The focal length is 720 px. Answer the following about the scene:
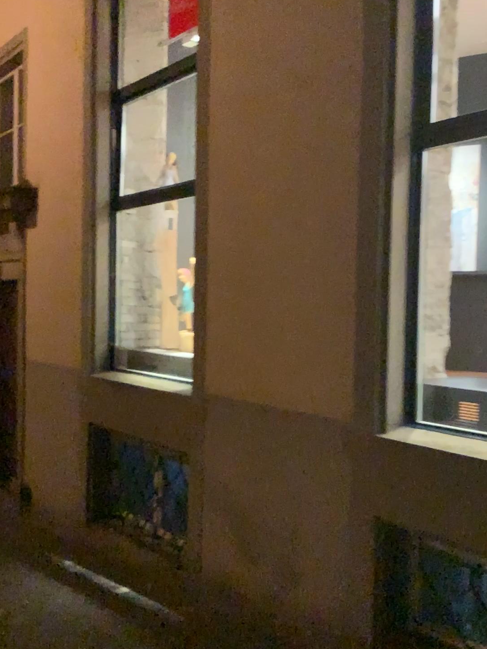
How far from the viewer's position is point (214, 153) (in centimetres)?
434

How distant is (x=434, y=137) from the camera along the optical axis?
3.26m

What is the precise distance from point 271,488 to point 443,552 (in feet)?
3.67

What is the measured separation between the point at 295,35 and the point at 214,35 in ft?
2.57

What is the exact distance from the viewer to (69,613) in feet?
13.8

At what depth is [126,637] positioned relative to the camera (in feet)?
12.7

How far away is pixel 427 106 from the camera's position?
3.33 meters

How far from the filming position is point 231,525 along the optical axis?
4.24m

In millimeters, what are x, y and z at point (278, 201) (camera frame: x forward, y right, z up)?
(3885, 189, 662)

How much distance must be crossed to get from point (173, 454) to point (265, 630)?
1366 millimetres

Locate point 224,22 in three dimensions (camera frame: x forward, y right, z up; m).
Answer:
(4.30, -0.11, 1.80)

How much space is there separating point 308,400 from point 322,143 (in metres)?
1.30

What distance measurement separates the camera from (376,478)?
330 centimetres

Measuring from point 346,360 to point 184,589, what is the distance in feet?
6.54

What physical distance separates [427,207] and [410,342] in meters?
0.67

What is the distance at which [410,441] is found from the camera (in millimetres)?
3144

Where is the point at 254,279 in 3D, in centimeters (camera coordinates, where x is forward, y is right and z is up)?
(405, 6, 25)

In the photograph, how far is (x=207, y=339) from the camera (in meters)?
4.41
